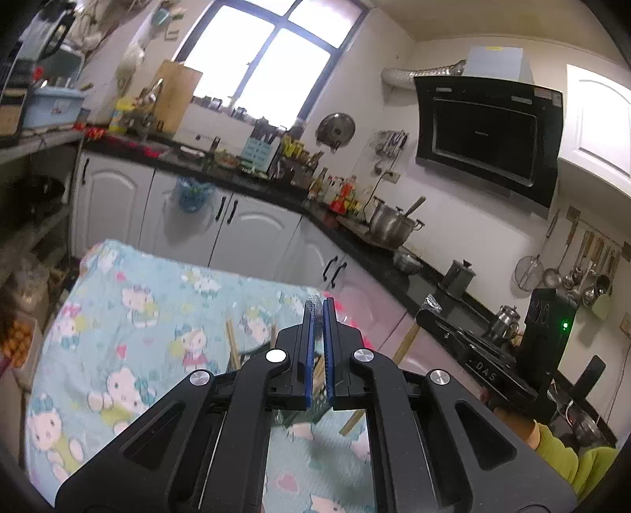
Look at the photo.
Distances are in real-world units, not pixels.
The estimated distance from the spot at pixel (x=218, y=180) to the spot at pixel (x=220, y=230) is 26 cm.
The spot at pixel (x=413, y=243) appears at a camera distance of 137 cm.
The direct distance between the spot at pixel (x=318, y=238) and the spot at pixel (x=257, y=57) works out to 142 cm.
